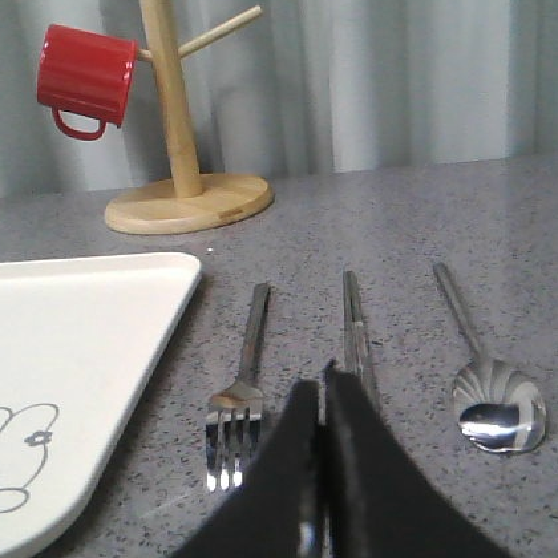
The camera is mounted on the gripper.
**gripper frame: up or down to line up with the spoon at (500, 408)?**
Down

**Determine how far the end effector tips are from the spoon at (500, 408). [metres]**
0.175 m

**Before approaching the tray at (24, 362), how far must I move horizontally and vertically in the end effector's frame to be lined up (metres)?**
Left: 0.160 m and down: 0.111 m

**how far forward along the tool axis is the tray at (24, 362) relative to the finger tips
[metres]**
0.210 m

